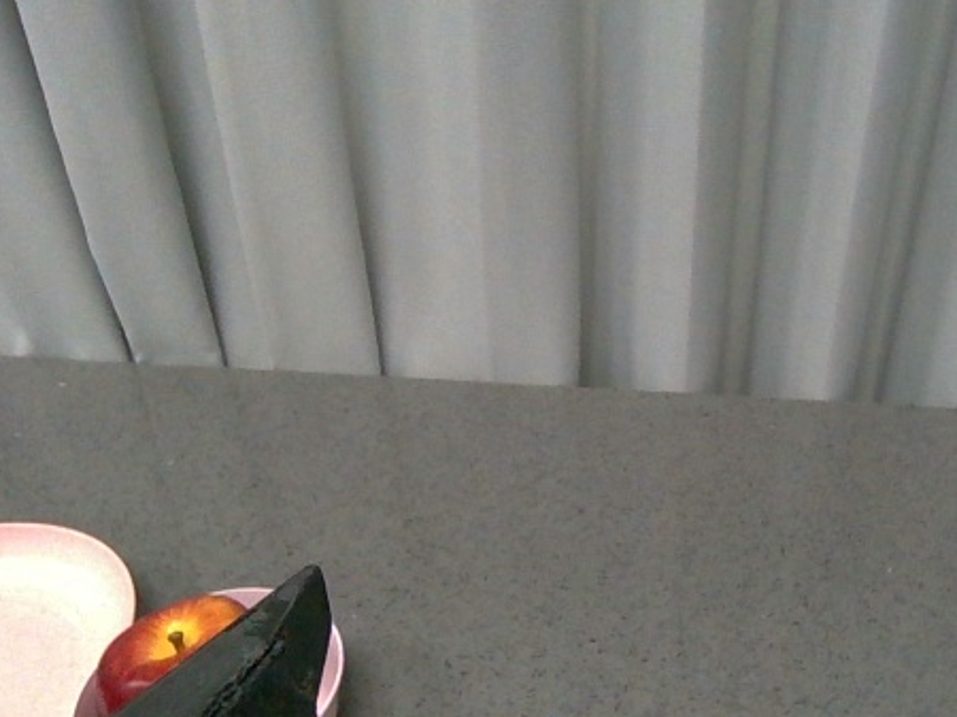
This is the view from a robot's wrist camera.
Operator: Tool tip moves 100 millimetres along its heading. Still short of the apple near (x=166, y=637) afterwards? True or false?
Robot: true
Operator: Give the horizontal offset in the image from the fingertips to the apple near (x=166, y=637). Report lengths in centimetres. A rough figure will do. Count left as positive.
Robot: +19
